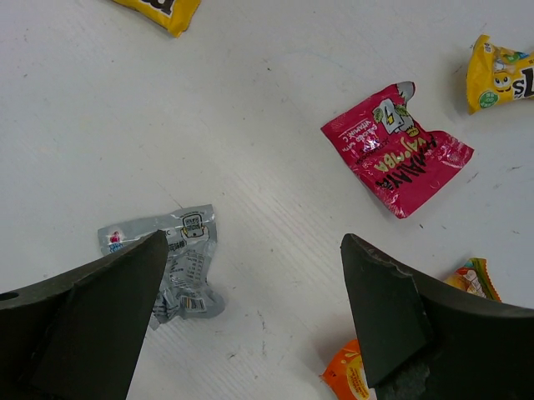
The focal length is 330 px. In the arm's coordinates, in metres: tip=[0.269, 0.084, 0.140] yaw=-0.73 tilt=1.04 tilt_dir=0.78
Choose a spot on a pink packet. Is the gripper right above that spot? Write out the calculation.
Pink packet: at (403, 162)
Going straight down, the gripper lands at: (243, 246)
Error right in the image ≈ 0.137 m
Error up in the image ≈ 0.074 m
Image right, in the arm's axes = (cos(yaw), sin(yaw)) = (cos(-0.73), sin(-0.73)) = (0.745, -0.667)
Image up, in the arm's axes = (-sin(yaw), cos(yaw)) = (0.667, 0.745)
Move = error right * image right + error up * image up = 0.137 * (0.745, -0.667) + 0.074 * (0.667, 0.745) = (0.151, -0.036) m
Target = tip + move = (0.269, 0.084) + (0.151, -0.036) = (0.420, 0.048) m
Length of the move = sqrt(0.151^2 + (-0.036)^2) = 0.155 m
Lined up (within 0.02 m)? 0.155 >= 0.02, so no
